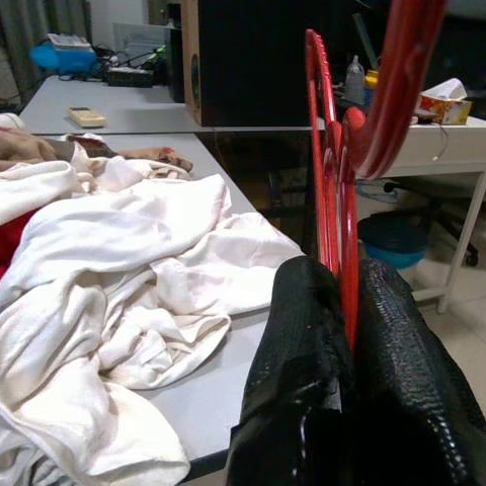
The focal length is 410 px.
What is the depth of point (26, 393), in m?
0.201
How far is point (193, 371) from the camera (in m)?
0.278
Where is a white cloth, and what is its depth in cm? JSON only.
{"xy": [120, 289], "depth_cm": 27.6}
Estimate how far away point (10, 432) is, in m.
0.191
